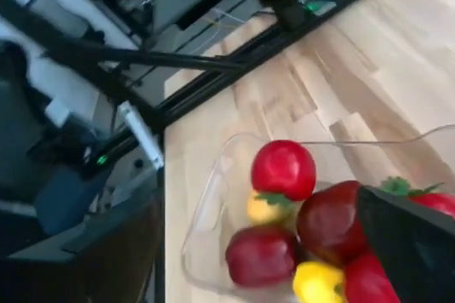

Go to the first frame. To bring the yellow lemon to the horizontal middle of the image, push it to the left.
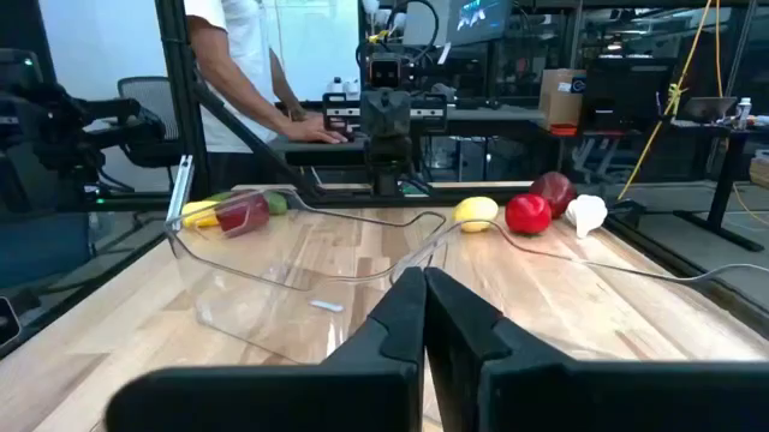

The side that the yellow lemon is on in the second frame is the left.
